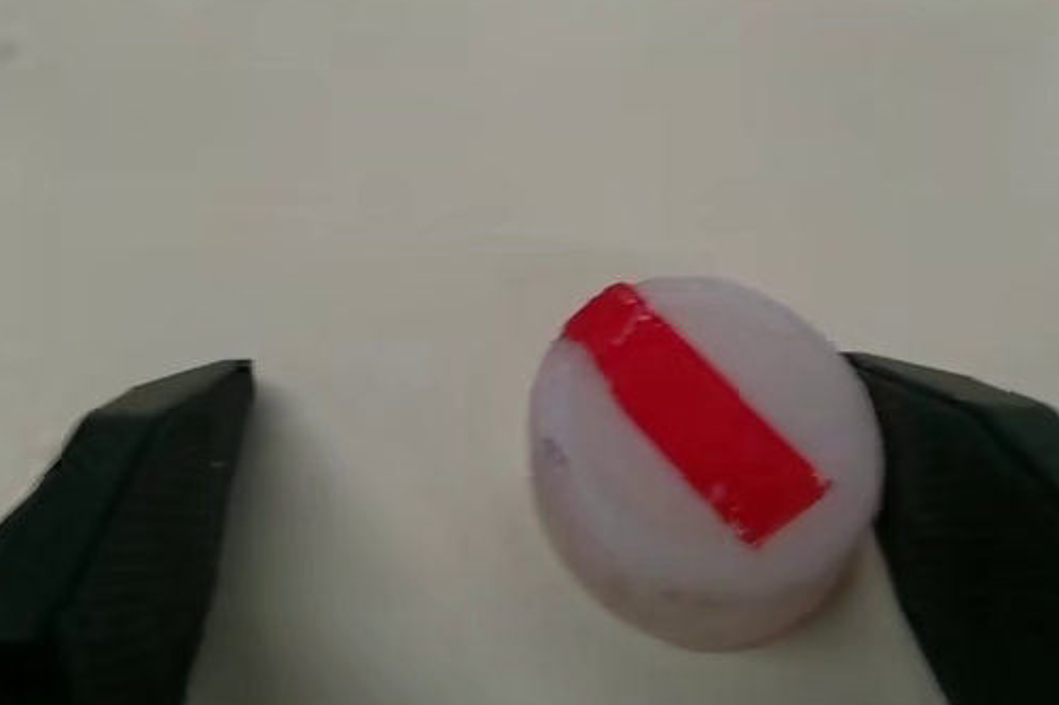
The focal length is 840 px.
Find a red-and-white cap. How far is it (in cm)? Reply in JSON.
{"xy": [706, 456], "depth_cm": 8.2}
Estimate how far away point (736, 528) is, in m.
0.080
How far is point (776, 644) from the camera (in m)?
0.088
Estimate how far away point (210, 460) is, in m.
0.084
